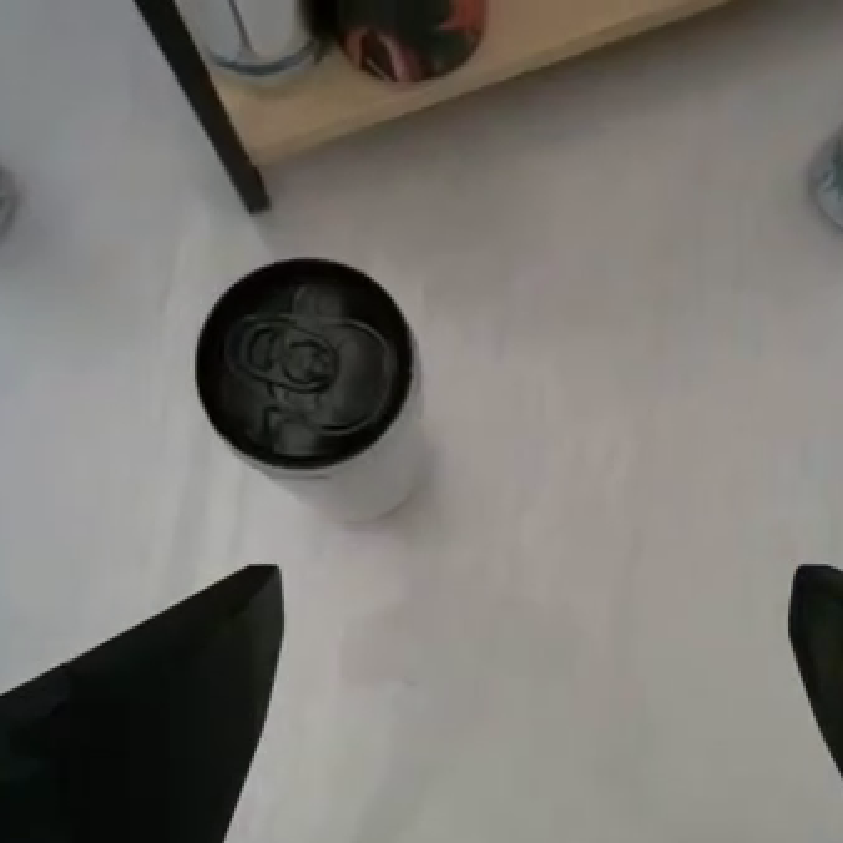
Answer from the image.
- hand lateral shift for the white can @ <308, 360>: 46mm left
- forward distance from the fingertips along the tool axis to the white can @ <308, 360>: 96mm
